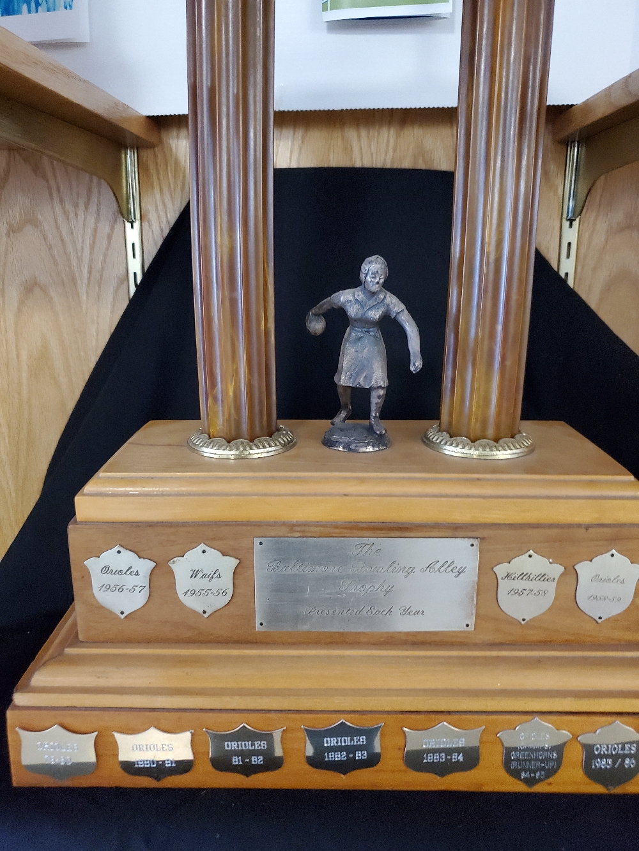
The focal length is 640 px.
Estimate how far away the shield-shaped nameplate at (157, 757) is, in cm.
34.4
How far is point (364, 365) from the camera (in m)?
0.372
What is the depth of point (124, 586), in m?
0.352
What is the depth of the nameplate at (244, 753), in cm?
34.3
